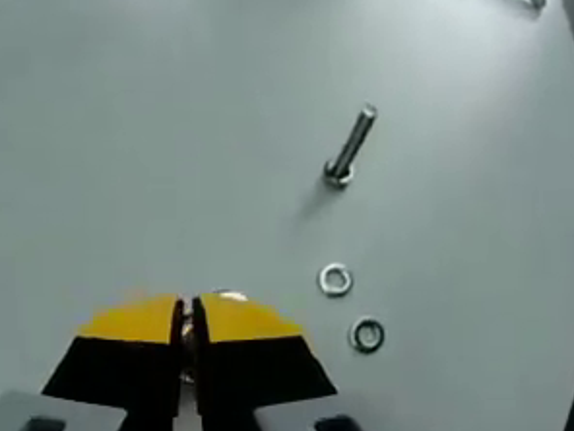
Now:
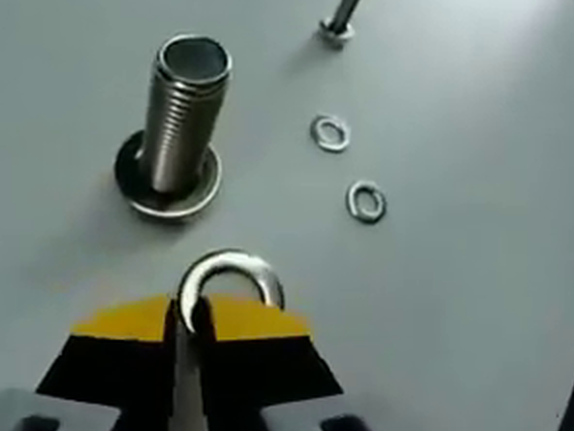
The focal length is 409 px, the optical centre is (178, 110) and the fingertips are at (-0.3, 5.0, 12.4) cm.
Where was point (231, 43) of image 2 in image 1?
[243, 186]
